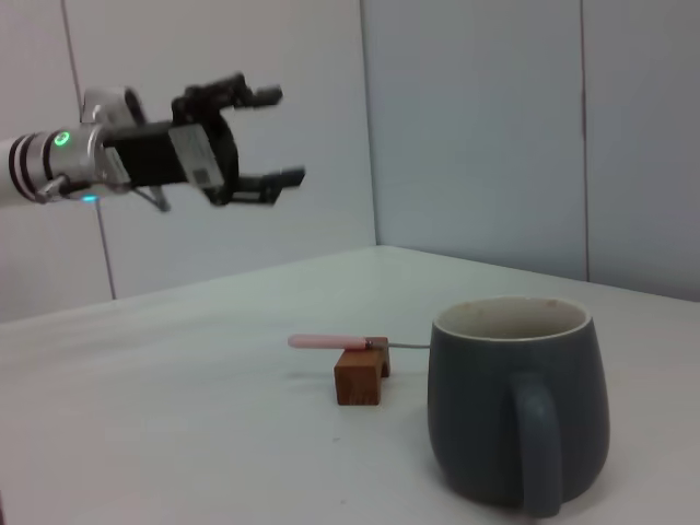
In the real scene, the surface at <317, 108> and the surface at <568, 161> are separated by thirty-eight centimetres, point to point.
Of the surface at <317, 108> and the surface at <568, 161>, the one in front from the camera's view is the surface at <568, 161>.
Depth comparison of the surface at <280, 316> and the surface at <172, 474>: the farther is the surface at <280, 316>.
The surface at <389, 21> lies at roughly ninety-four centimetres from the camera.
